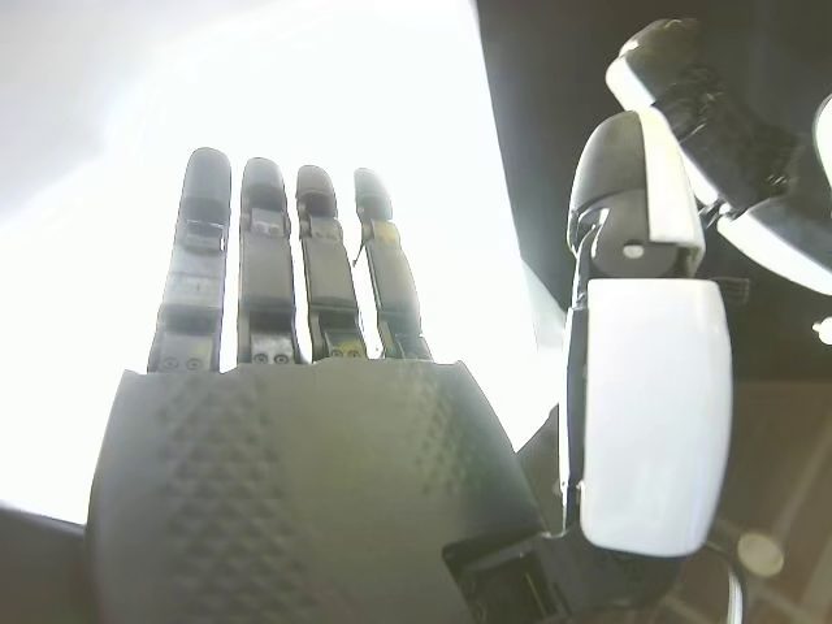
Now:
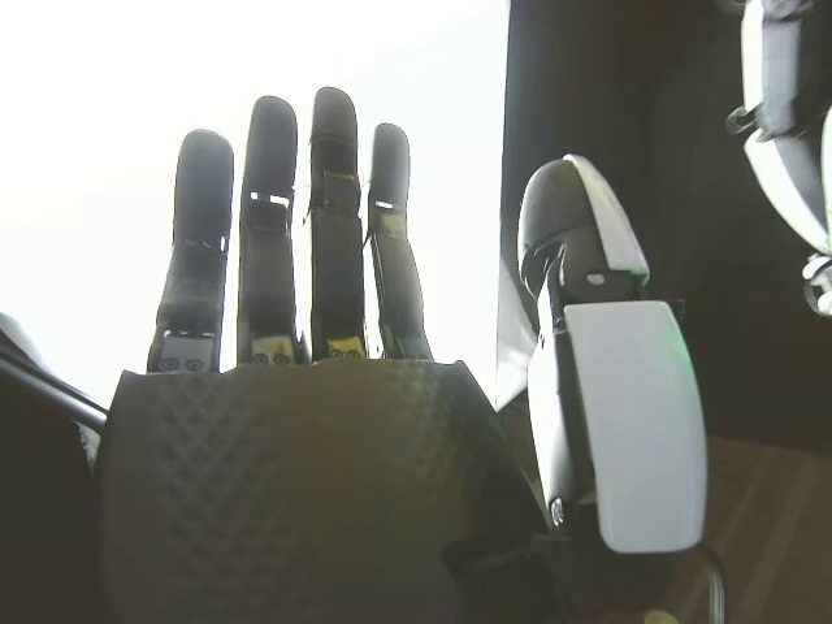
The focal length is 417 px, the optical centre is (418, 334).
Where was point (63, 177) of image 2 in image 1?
[65, 393]
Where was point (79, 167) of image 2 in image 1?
[76, 378]
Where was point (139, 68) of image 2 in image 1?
[92, 266]
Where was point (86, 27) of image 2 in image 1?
[25, 253]
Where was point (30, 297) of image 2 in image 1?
[80, 496]
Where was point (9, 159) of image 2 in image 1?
[12, 399]
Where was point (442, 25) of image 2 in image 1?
[402, 65]
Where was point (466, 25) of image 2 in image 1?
[431, 52]
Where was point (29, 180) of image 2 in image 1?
[36, 408]
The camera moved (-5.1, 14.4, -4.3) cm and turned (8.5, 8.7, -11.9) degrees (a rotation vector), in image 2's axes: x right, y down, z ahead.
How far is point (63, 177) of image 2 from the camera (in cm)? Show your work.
Same point in image 1: (65, 393)
Lens distortion: too large to triangulate
Estimated depth ≈ 29.7 cm
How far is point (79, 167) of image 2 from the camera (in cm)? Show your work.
Same point in image 1: (76, 378)
Lens distortion: too large to triangulate
Estimated depth ≈ 30.1 cm
